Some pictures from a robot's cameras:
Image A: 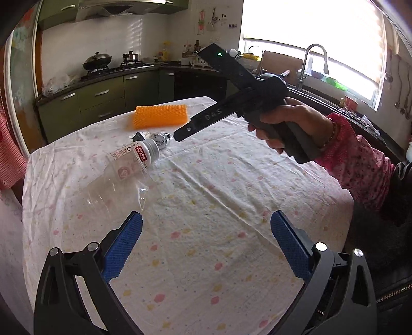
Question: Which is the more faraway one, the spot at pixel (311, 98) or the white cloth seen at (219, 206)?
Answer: The spot at pixel (311, 98), by depth.

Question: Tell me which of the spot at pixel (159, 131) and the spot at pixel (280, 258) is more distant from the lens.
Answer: The spot at pixel (159, 131) sits farther back.

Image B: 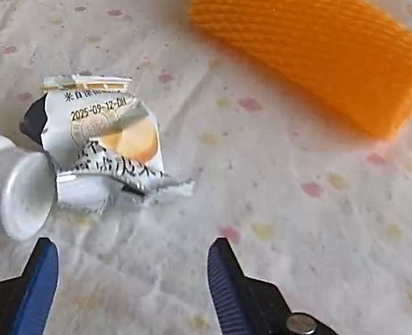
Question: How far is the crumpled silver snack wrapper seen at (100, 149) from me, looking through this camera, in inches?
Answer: Approximately 6.0 inches.

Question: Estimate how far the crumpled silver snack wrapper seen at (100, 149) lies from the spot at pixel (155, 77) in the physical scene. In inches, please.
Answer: approx 3.0 inches

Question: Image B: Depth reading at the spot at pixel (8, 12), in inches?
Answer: Close to 10.4 inches.

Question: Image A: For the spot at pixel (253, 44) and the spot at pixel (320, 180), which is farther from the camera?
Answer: The spot at pixel (253, 44) is deeper.

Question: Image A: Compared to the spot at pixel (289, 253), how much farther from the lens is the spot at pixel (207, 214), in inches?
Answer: My estimate is 4.8 inches.

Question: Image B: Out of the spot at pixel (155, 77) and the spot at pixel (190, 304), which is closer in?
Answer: The spot at pixel (190, 304).

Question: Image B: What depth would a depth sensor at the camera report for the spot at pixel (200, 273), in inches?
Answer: Around 6.2 inches.

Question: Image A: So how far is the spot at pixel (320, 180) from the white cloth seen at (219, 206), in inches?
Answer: 9.0 inches or so.

